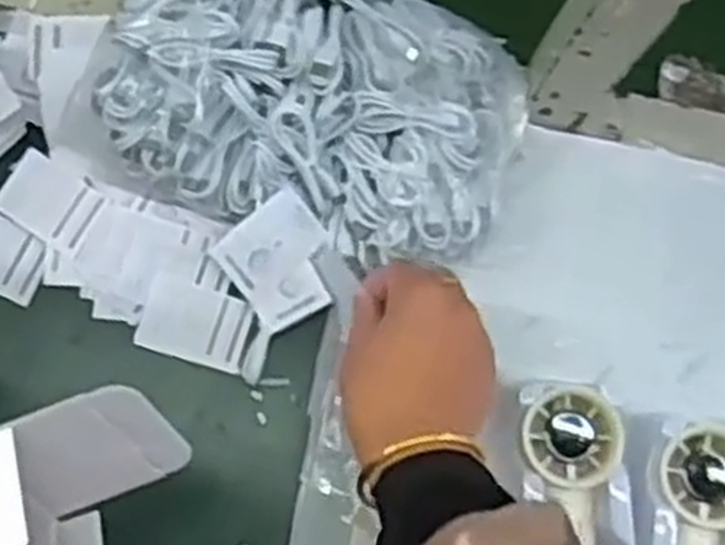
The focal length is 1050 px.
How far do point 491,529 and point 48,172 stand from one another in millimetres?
375

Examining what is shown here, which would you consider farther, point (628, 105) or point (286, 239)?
point (628, 105)

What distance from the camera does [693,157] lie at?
72.0 cm

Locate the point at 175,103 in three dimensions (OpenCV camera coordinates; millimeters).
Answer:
(-115, -103, 630)

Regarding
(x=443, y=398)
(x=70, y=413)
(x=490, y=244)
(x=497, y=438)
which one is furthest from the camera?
(x=490, y=244)

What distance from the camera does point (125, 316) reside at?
656 millimetres

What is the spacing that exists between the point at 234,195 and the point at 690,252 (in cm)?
30.4

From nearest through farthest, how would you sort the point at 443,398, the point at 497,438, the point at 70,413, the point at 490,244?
the point at 70,413
the point at 443,398
the point at 497,438
the point at 490,244

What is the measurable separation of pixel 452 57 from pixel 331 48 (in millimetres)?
77

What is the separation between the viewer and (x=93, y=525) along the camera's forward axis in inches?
18.52

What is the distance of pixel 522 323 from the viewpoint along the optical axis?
68.3 centimetres

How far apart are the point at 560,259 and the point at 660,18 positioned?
0.189 metres

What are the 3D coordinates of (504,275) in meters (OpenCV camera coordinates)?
(0.091, 0.002, 0.682)

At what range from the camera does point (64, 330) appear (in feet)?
2.152

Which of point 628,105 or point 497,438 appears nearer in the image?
point 497,438

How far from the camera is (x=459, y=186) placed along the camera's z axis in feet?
2.144

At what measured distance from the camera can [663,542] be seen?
0.614m

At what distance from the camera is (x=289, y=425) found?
0.658 metres

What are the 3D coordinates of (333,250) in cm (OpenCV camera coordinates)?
(-1.8, -1.4, 65.7)

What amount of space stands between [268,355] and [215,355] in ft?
0.108

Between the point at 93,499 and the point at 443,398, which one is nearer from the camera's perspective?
the point at 93,499

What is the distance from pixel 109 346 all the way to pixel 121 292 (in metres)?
0.035

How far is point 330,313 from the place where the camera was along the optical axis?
0.662m
